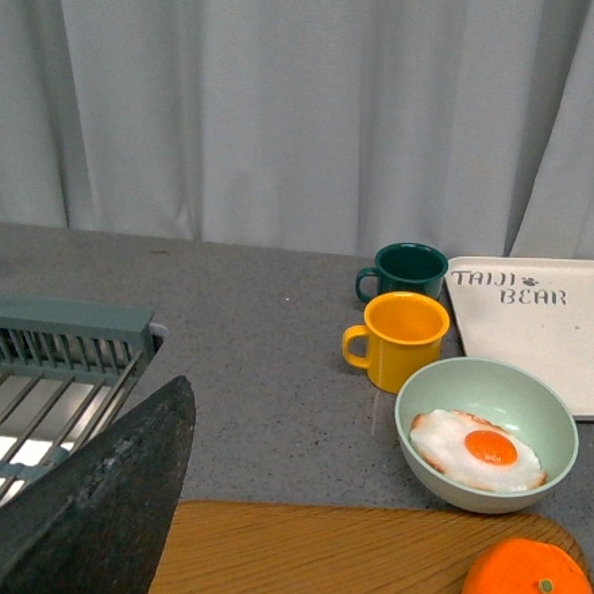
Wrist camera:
What lateral offset do the fingertips have to make up to be aligned with the orange?
right 75 mm
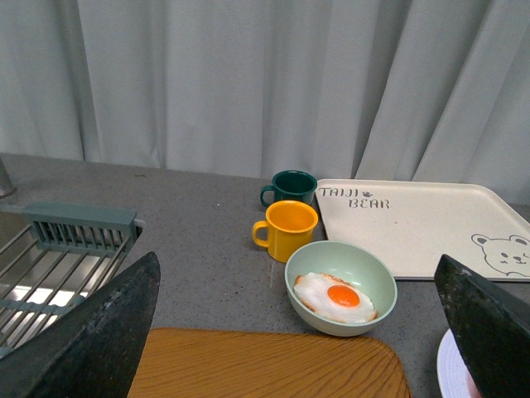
What lateral offset do the fingertips have to make up to be aligned with the plate located at (453, 385)?
right 175 mm
